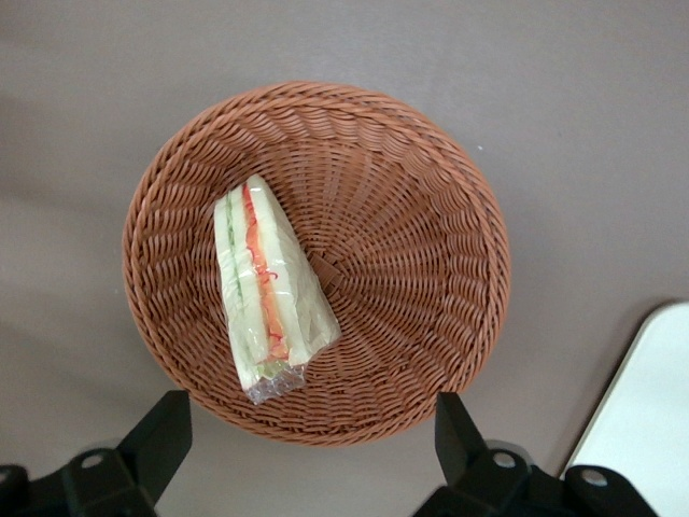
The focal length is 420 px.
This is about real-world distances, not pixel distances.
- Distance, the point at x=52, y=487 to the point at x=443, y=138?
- About 25.8 cm, straight-line.
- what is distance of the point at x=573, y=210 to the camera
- Estimated at 34.3 cm.
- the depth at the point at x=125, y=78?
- About 32.3 cm from the camera.
